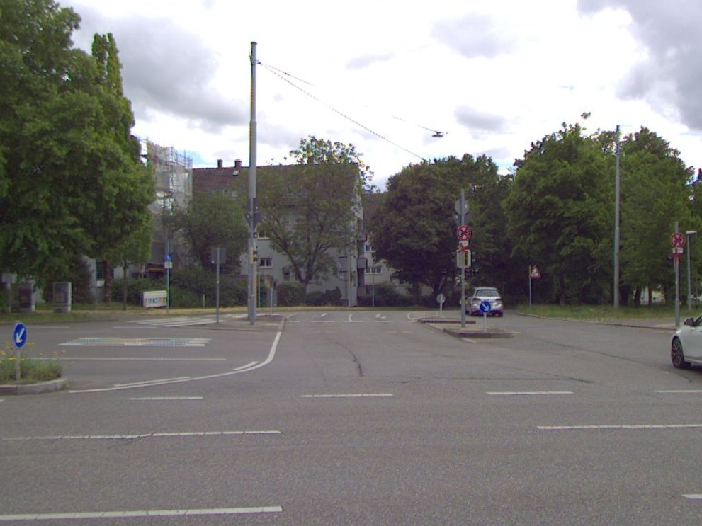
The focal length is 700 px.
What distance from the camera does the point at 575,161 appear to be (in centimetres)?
4546

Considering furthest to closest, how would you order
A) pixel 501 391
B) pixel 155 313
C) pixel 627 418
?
pixel 155 313 → pixel 501 391 → pixel 627 418

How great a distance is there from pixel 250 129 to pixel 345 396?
69.6ft

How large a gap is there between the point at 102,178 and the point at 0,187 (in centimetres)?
391

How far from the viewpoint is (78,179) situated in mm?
28324

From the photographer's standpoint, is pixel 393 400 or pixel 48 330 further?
pixel 48 330

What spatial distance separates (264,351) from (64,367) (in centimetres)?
500

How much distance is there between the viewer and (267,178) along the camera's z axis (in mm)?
64071

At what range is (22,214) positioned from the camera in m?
27.0

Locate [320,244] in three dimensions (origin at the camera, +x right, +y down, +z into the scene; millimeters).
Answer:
(-2823, -1633, 63648)

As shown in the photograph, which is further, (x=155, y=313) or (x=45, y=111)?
(x=155, y=313)

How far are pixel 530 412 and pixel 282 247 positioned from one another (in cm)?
6048

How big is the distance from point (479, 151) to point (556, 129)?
13.6m

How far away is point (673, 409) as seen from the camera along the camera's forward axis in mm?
9524

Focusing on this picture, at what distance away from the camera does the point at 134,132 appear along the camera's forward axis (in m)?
43.5

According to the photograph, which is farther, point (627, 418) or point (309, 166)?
point (309, 166)

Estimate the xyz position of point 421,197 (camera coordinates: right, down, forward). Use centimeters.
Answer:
(563, -505, 5656)

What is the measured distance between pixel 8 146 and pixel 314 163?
40.0 metres

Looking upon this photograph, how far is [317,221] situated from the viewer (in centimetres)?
6844

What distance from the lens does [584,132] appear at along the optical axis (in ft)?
188

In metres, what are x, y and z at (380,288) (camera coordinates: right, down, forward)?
(2.76, 2.41, 67.79)

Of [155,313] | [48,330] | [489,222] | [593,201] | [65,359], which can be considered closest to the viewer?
[65,359]

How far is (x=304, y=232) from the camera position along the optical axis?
68575 millimetres
